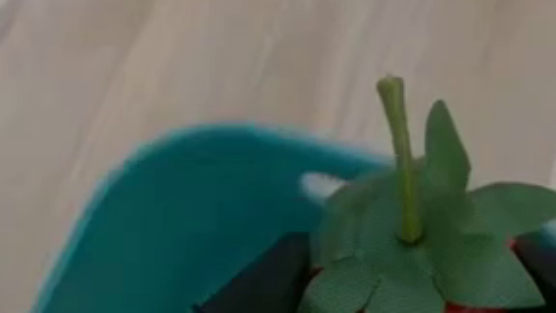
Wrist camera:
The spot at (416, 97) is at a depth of 19 centimetres.
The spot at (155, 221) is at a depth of 14 centimetres.
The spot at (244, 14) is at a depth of 21 centimetres.
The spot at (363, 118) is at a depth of 19 centimetres.
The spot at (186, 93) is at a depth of 21 centimetres.
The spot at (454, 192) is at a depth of 9 centimetres.
